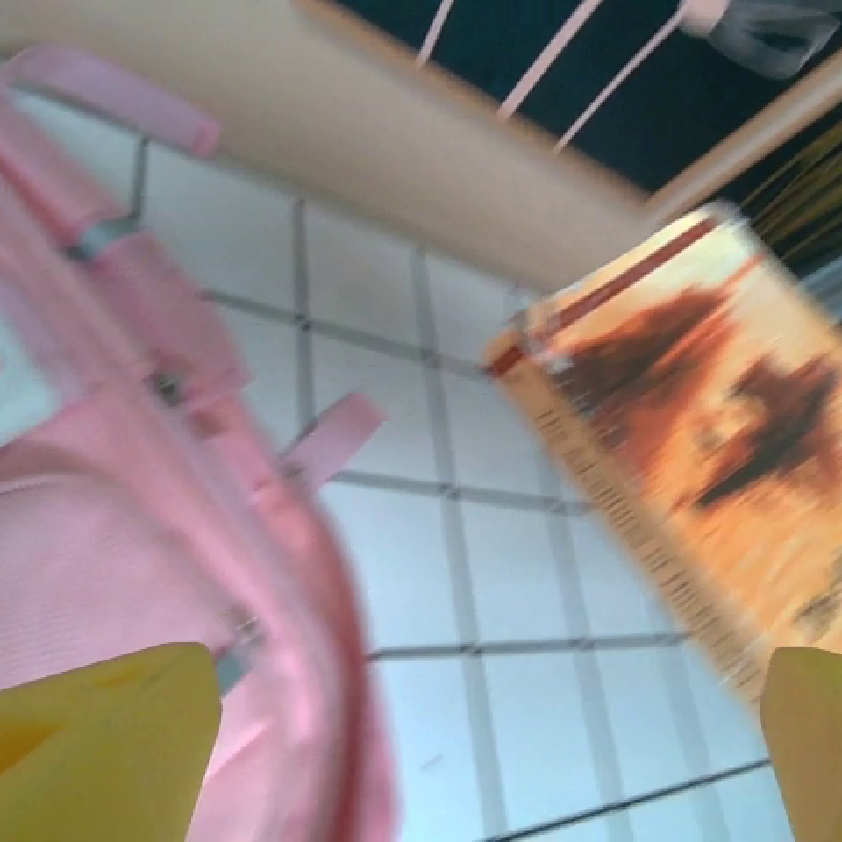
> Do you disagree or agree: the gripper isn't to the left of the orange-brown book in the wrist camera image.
disagree
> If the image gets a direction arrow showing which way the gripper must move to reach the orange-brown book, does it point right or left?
right
